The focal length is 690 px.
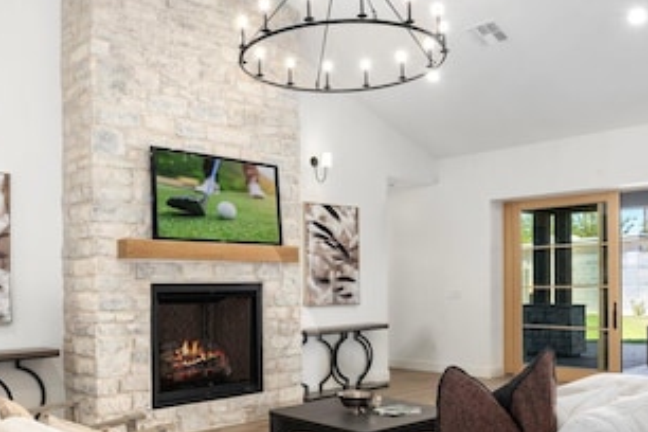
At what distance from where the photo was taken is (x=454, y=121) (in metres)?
7.72

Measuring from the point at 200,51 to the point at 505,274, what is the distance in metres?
4.60

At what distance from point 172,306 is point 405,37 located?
323cm

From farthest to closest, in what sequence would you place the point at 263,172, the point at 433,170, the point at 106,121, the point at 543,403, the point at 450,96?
1. the point at 433,170
2. the point at 450,96
3. the point at 263,172
4. the point at 106,121
5. the point at 543,403

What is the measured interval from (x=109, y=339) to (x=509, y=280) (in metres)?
5.06

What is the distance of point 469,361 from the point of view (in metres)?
8.29

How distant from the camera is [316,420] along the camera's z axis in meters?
3.99

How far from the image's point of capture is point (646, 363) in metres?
10.2

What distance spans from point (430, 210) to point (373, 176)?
1.41 metres

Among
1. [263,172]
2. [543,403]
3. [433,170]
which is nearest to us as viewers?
[543,403]

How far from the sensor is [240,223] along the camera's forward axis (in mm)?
5864

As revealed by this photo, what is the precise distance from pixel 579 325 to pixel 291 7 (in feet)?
15.4

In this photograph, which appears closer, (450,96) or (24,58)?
(24,58)

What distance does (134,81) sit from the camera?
5.32 metres

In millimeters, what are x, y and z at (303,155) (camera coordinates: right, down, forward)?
(-210, -606, 7094)

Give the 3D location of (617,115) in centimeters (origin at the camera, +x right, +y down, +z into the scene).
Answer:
(289, -98, 694)

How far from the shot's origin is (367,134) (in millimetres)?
7764

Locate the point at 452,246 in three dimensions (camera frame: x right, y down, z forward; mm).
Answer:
(1581, 392, 8598)

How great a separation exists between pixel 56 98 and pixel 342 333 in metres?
3.54

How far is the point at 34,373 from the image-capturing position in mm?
5112

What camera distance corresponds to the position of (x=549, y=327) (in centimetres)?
808

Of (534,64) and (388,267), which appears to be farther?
(388,267)

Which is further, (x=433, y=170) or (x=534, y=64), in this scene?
(x=433, y=170)
